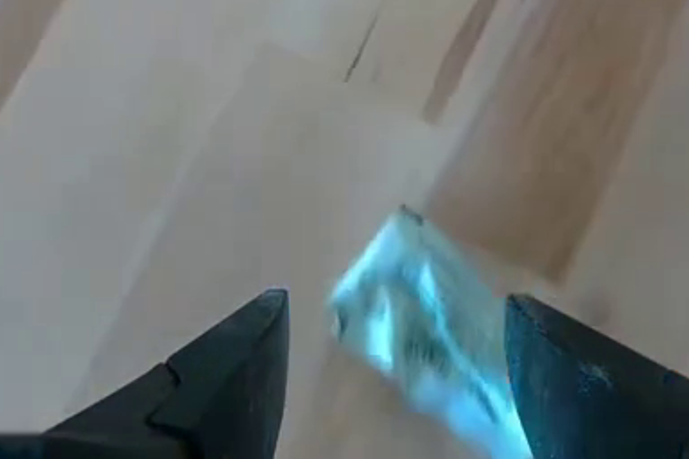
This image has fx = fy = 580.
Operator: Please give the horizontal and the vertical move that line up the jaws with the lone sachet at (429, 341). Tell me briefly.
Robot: The move is 0.7cm right and 1.6cm down.
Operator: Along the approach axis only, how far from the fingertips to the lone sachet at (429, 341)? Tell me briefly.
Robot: The lone sachet at (429, 341) is 1.9cm ahead.
